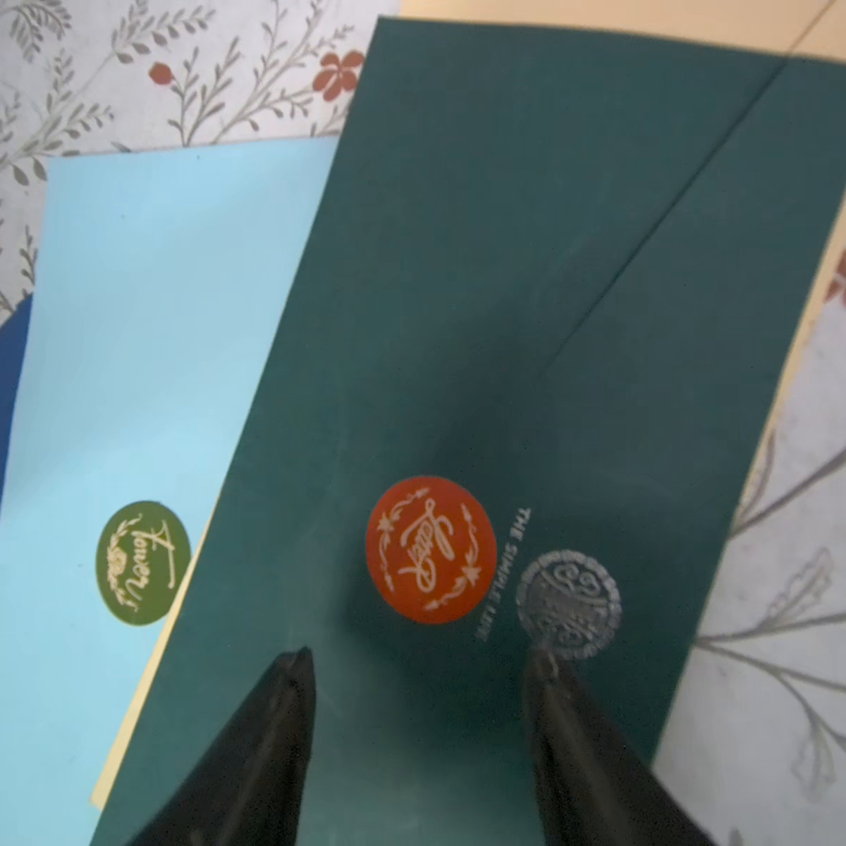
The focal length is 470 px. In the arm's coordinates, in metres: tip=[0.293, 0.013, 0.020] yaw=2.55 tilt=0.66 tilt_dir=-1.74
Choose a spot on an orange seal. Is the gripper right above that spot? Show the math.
Orange seal: pixel (430, 549)
Going straight down, the gripper lands at: (437, 662)
Offset right in the image ≈ -0.002 m
Offset up in the image ≈ 0.024 m
Image right, in the arm's axes = (cos(yaw), sin(yaw)) = (cos(2.55), sin(2.55)) = (-0.830, 0.558)
Image up, in the arm's axes = (-sin(yaw), cos(yaw)) = (-0.558, -0.830)
Move = offset right * image right + offset up * image up = -0.002 * (-0.830, 0.558) + 0.024 * (-0.558, -0.830) = (-0.012, -0.021) m
Target = tip + move = (0.293, 0.013) + (-0.012, -0.021) = (0.281, -0.008) m
Length of the move = sqrt((-0.012)^2 + (-0.021)^2) = 0.024 m
Lined up (within 0.02 m)? 0.024 >= 0.02, so no
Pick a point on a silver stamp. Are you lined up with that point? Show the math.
Silver stamp: pixel (567, 604)
Going straight down, the gripper lands at: (437, 662)
Offset right in the image ≈ 0.029 m
Offset up in the image ≈ 0.015 m
Image right, in the arm's axes = (cos(yaw), sin(yaw)) = (cos(2.55), sin(2.55)) = (-0.830, 0.558)
Image up, in the arm's axes = (-sin(yaw), cos(yaw)) = (-0.558, -0.830)
Move = offset right * image right + offset up * image up = 0.029 * (-0.830, 0.558) + 0.015 * (-0.558, -0.830) = (-0.032, 0.004) m
Target = tip + move = (0.293, 0.013) + (-0.032, 0.004) = (0.261, 0.017) m
Length of the move = sqrt((-0.032)^2 + 0.004^2) = 0.032 m
Lined up (within 0.02 m)? 0.032 >= 0.02, so no
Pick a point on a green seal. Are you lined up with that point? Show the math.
Green seal: pixel (142, 562)
Going straight down, the gripper lands at: (437, 662)
Offset right in the image ≈ -0.086 m
Offset up in the image ≈ 0.017 m
Image right, in the arm's axes = (cos(yaw), sin(yaw)) = (cos(2.55), sin(2.55)) = (-0.830, 0.558)
Image up, in the arm's axes = (-sin(yaw), cos(yaw)) = (-0.558, -0.830)
Move = offset right * image right + offset up * image up = -0.086 * (-0.830, 0.558) + 0.017 * (-0.558, -0.830) = (0.062, -0.062) m
Target = tip + move = (0.293, 0.013) + (0.062, -0.062) = (0.355, -0.049) m
Length of the move = sqrt(0.062^2 + (-0.062)^2) = 0.088 m
Lined up (within 0.02 m)? 0.088 >= 0.02, so no
